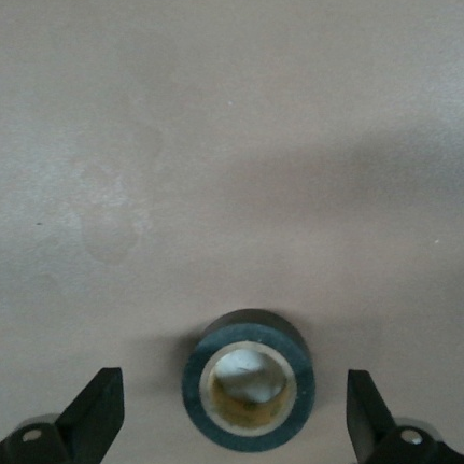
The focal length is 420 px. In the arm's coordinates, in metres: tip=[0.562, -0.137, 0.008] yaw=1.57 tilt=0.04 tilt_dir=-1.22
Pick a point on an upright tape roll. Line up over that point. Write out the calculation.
Upright tape roll: pixel (247, 380)
Going straight down, the gripper lands at: (238, 382)
Offset right in the image ≈ 0.004 m
Offset up in the image ≈ 0.001 m
Image right, in the arm's axes = (cos(yaw), sin(yaw)) = (cos(1.57), sin(1.57)) = (0.001, 1.000)
Image up, in the arm's axes = (-sin(yaw), cos(yaw)) = (-1.000, 0.001)
Move = offset right · image right + offset up · image up = 0.004 · (0.001, 1.000) + 0.001 · (-1.000, 0.001) = (-0.001, 0.004) m
Goal = tip + move = (0.562, -0.137) + (-0.001, 0.004) = (0.561, -0.133) m
Distance to move = √((-0.001)² + 0.004²) = 0.004 m
Lined up already (within 0.02 m)? 0.004 < 0.02, so yes
